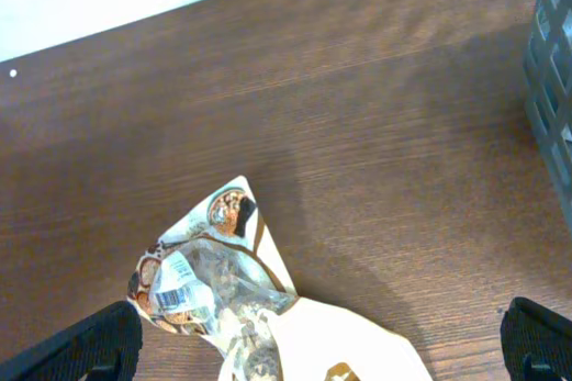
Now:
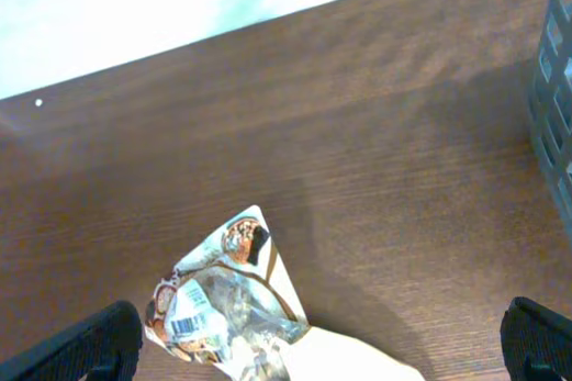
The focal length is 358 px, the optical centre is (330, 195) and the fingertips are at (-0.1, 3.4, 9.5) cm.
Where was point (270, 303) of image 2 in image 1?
[257, 274]
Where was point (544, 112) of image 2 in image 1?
[539, 74]
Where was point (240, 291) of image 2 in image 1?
[227, 263]
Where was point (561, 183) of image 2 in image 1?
[555, 148]
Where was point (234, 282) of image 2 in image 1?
[220, 255]
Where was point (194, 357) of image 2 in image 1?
[181, 329]
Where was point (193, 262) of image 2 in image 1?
[178, 235]
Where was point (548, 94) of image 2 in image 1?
[544, 54]
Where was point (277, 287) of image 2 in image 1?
[264, 258]
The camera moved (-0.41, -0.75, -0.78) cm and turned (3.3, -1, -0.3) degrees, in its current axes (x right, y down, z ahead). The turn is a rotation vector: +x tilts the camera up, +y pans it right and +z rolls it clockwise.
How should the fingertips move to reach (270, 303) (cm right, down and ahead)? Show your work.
Same point in image 1: (257, 274)
Lens distortion: small
Corrected for the turn = (257, 274) rotated by (-3.3, 1, 0.3) degrees = (262, 295)
Shift in x = 262 − 270 = -8 px, too small to triangulate
Estimated depth ≈ 26.3 cm
Right of the camera = (x − centre x) × depth ÷ focal length = (270 − 330) × 26.3 ÷ 358 = -4.4 cm
Down from the camera = (y − centre y) × depth ÷ focal length = (303 − 195) × 26.3 ÷ 358 = 7.9 cm
Offset = (right, down, depth) − fingertips = (-4.4, 7.9, 26.3) − (-0.1, 3.4, 9.5) = (-4.3, 4.5, 16.8) cm
Would the fingertips close on that exact spot? no
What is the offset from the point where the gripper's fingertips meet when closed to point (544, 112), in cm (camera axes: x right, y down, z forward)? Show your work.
Same point in image 1: (539, 74)
Lens distortion: small
Corrected for the turn = (539, 74) rotated by (-3.3, 1, 0.3) degrees = (544, 97)
Shift in y = 97 − 112 = -15 px
Pixels from centre = 97 − 195 = -98 px
Depth = (focal length × move down − pixels from centre × move ahead) ÷ shift = (358 × (-0.75) − (-98) × (-0.78)) ÷ (-15) = (-268.5 − 76.44) ÷ (-15) = -344.94 ÷ (-15) = 23.0 cm
Right of the camera = (x − centre x) × depth ÷ focal length = (544 − 330) × 23.0 ÷ 358 = 13.7 cm
Down from the camera = (y − centre y) × depth ÷ focal length = (112 − 195) × 23.0 ÷ 358 = -5.3 cm
Offset = (right, down, depth) − fingertips = (13.7, -5.3, 23.0) − (-0.1, 3.4, 9.5) = (13.8, -8.7, 13.5) cm
Would the fingertips close on that exact spot? no
